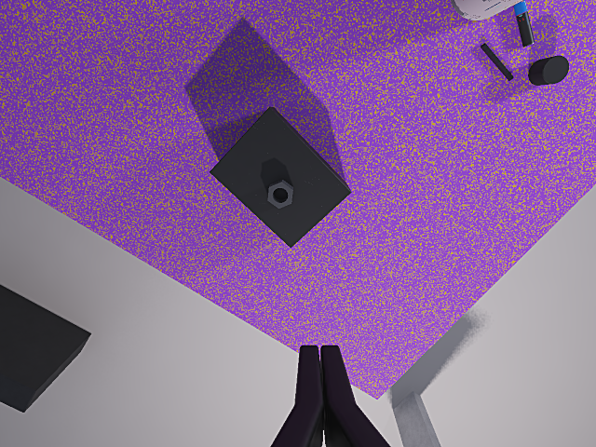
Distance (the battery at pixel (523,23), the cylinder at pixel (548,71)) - 56 mm
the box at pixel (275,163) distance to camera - 359 mm
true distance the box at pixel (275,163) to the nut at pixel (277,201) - 41 mm
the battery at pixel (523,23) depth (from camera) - 349 mm
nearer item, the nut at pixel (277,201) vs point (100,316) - The nut at pixel (277,201)
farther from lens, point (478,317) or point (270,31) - Point (478,317)
